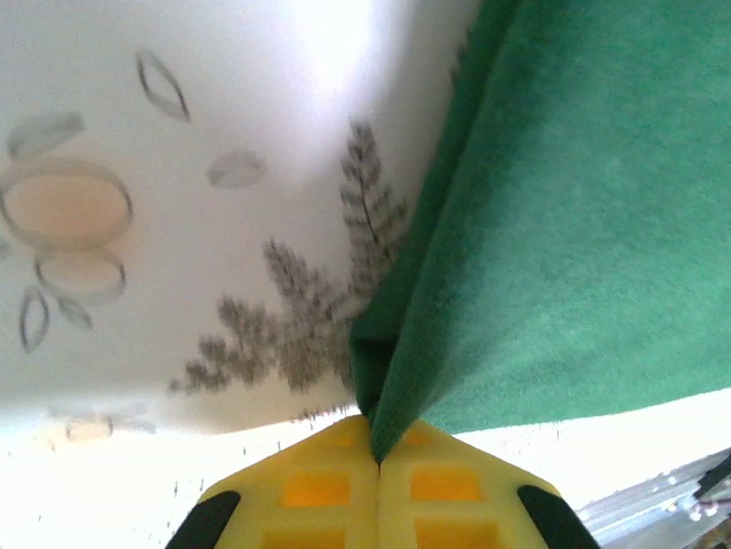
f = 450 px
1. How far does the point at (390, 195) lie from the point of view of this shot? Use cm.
6.7
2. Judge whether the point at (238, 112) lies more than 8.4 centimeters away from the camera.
no
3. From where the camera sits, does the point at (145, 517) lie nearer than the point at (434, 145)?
no
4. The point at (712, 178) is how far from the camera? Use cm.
8.2
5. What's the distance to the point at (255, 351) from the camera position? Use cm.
7.8
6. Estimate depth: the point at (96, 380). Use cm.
6.9
